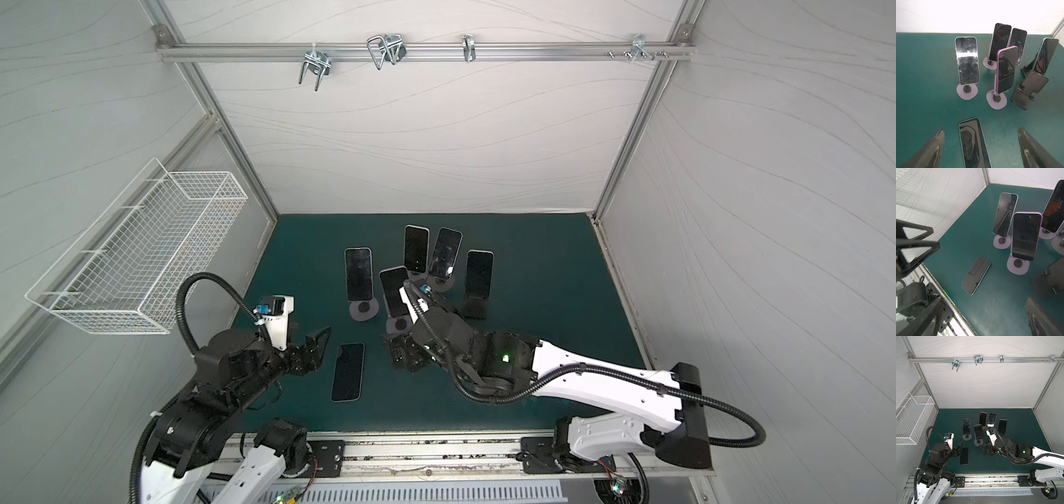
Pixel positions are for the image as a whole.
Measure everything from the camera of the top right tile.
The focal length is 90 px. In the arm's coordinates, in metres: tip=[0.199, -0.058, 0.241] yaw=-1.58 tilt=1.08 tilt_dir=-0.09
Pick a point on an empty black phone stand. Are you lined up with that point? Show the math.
Empty black phone stand: at (1029, 88)
Spot straight below the gripper: (968, 145)
Error right in the image ≈ 0.219 m
Error up in the image ≈ 0.168 m
Image right, in the arm's axes = (cos(yaw), sin(yaw)) = (cos(-1.58), sin(-1.58)) = (-0.009, -1.000)
Image up, in the arm's axes = (-sin(yaw), cos(yaw)) = (1.000, -0.009)
Move = error right × image right + error up × image up = 0.219 × (-0.009, -1.000) + 0.168 × (1.000, -0.009) = (0.166, -0.221) m
Target = tip + move = (0.199, -0.058) + (0.166, -0.221) = (0.365, -0.279) m
Length of the move = √(0.166² + (-0.221)²) = 0.276 m
Lined up (within 0.02 m)? 0.276 ≥ 0.02, so no
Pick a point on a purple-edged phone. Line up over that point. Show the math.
Purple-edged phone: at (1005, 69)
Spot straight below the gripper: (968, 145)
Error right in the image ≈ 0.097 m
Error up in the image ≈ 0.181 m
Image right, in the arm's axes = (cos(yaw), sin(yaw)) = (cos(-1.58), sin(-1.58)) = (-0.009, -1.000)
Image up, in the arm's axes = (-sin(yaw), cos(yaw)) = (1.000, -0.009)
Move = error right × image right + error up × image up = 0.097 × (-0.009, -1.000) + 0.181 × (1.000, -0.009) = (0.180, -0.099) m
Target = tip + move = (0.199, -0.058) + (0.180, -0.099) = (0.379, -0.157) m
Length of the move = √(0.180² + (-0.099)²) = 0.205 m
Lined up before moving (within 0.02 m)? 0.205 ≥ 0.02, so no
